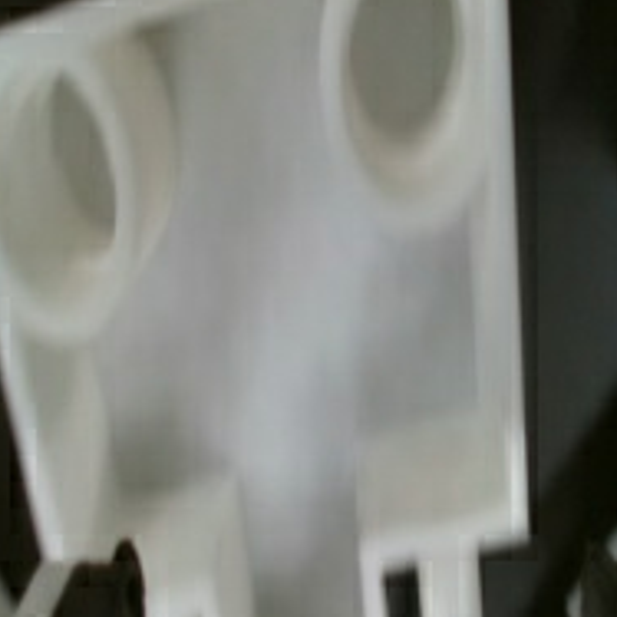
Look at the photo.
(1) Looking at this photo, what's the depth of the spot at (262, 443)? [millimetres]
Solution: From the lens, the spot at (262, 443) is about 139 millimetres away.
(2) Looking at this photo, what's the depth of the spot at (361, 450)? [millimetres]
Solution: From the lens, the spot at (361, 450) is about 137 millimetres away.
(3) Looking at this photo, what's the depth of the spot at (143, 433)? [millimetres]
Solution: From the lens, the spot at (143, 433) is about 141 millimetres away.
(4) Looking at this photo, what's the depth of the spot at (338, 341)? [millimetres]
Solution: From the lens, the spot at (338, 341) is about 133 millimetres away.
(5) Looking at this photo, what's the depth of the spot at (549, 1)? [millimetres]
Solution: From the lens, the spot at (549, 1) is about 117 millimetres away.
